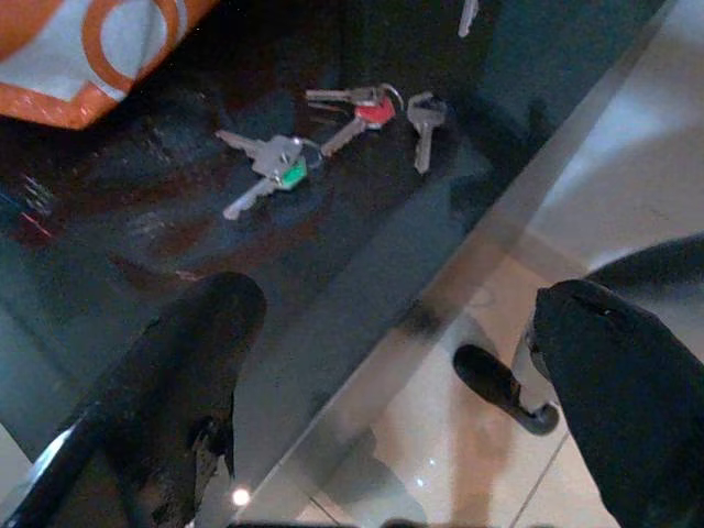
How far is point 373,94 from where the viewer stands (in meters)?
0.250

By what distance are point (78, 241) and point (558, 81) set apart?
0.276m

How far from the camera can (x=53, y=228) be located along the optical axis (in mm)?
230

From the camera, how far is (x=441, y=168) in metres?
0.237

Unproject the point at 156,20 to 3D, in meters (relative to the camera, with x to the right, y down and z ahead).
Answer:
(-0.108, -0.132, 0.238)

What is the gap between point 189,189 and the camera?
0.236 metres

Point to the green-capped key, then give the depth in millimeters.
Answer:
[289,171], 231 millimeters

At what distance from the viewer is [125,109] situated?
257 millimetres

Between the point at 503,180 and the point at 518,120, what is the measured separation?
4.0 cm

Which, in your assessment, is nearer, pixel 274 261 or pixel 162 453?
pixel 162 453

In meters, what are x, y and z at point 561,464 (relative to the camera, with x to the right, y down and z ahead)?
(0.313, 0.305, 0.677)

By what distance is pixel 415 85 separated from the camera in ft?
0.841

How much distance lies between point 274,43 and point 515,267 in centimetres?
62.4

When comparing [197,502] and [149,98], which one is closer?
[197,502]

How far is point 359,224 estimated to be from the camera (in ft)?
0.743

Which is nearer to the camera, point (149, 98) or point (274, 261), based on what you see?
point (274, 261)

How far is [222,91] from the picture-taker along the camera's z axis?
259 mm

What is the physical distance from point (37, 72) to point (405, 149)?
186 mm
